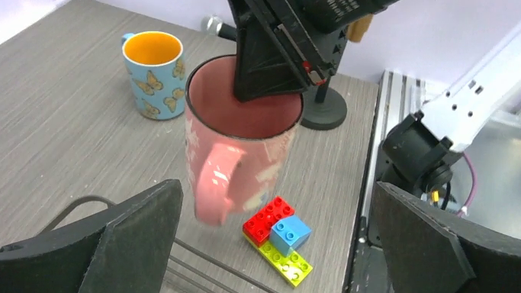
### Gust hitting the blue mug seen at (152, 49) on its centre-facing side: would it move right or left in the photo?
left

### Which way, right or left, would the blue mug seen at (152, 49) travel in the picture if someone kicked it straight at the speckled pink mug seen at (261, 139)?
right

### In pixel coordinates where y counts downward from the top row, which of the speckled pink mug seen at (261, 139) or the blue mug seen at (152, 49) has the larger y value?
the speckled pink mug

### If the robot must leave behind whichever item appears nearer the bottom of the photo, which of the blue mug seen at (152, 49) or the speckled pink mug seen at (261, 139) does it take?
the blue mug

